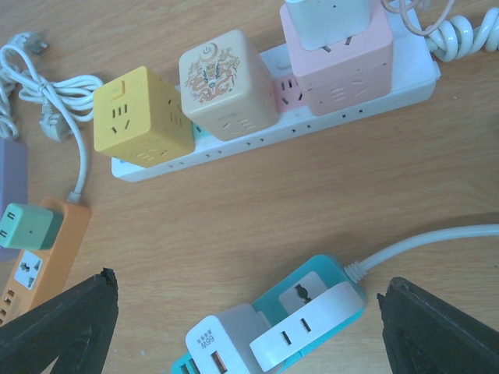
Query: What depth would a depth sensor at the camera report for the yellow cube at 144,117 in cm? Round it. Don't use digits.
Result: twenty-three centimetres
Query: Tell me how far into the scene the cream cube at 226,86 sits, measured from the camera. (in cm) Round it. Don't use digits.
Result: twenty-one centimetres
Query: I need the width of the cream cube at 226,86. (in cm) Round it. Don't use digits.
Result: seven centimetres
Query: I want to know how far the pink cube at 335,58 is from the camera. (in cm) Round it. Don't use digits.
Result: eighteen centimetres
